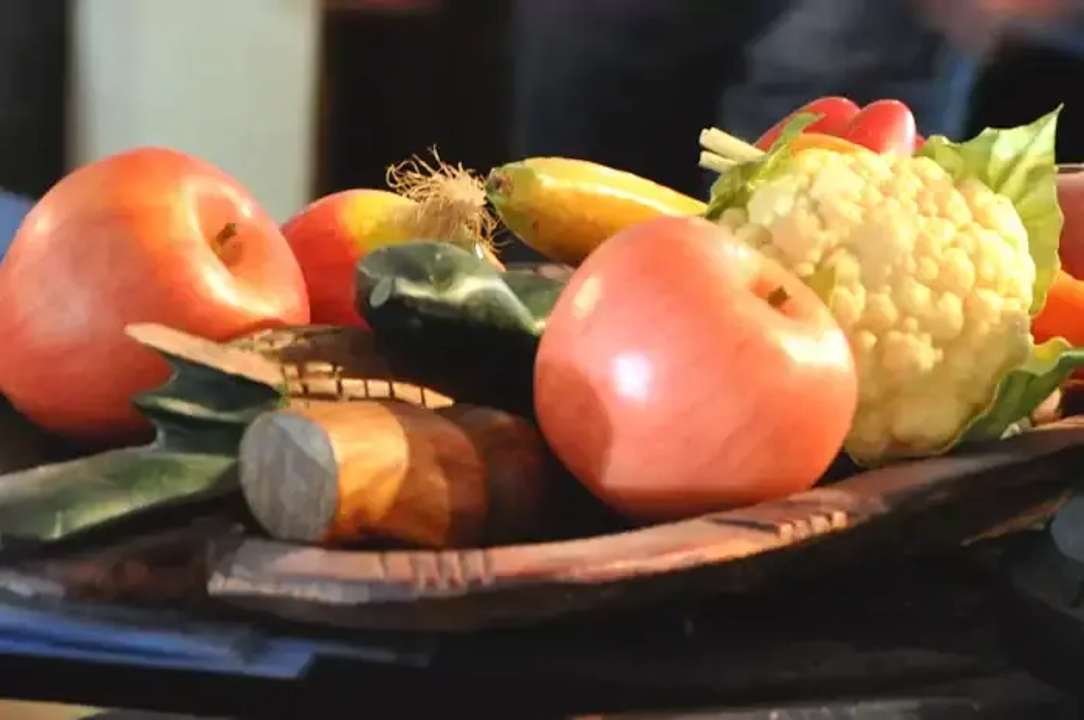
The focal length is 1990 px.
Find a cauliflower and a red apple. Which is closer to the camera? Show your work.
Cauliflower: at (905, 282), depth ≈ 60.6 cm
Red apple: at (692, 373), depth ≈ 53.5 cm
Comparison: 53.5 < 60.6
Closer: red apple
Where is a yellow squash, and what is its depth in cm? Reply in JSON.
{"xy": [576, 203], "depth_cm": 68.6}
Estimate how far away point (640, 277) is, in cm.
54.5
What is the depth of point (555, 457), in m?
0.575
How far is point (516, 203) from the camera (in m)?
0.682
